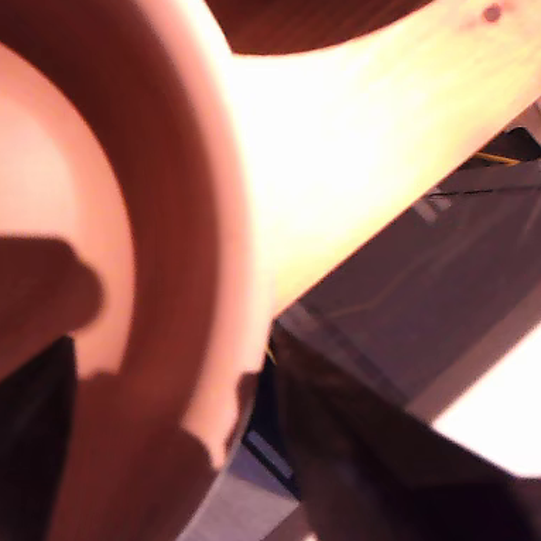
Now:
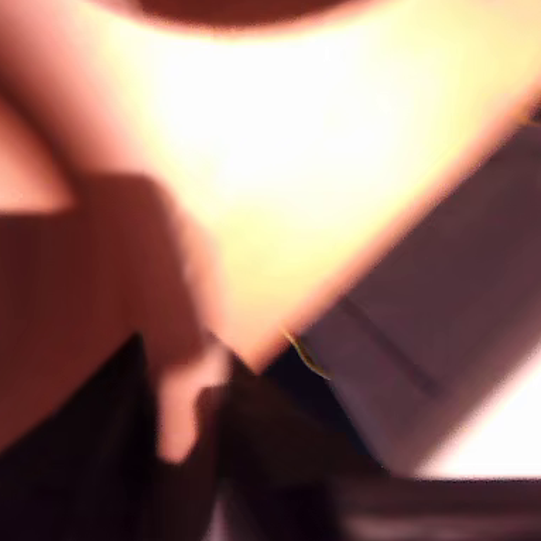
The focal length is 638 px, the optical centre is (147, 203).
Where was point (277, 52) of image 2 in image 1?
[267, 69]
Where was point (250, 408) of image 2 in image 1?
on the gripper
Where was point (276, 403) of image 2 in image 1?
on the gripper
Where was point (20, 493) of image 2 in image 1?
on the gripper
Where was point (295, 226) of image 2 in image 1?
[277, 227]
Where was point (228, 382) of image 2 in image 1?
on the gripper
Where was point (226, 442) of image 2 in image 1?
on the gripper
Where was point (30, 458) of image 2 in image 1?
on the gripper
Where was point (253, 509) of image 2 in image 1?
on the gripper
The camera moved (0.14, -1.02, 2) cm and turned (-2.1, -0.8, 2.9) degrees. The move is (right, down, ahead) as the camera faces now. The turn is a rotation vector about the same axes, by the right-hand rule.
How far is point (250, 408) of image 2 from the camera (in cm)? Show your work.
In image 1: it moves with the camera, so can't triangulate
Depth ≈ 9.6 cm
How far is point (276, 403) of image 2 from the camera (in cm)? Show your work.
In image 1: it moves with the camera, so can't triangulate
Depth ≈ 9.8 cm
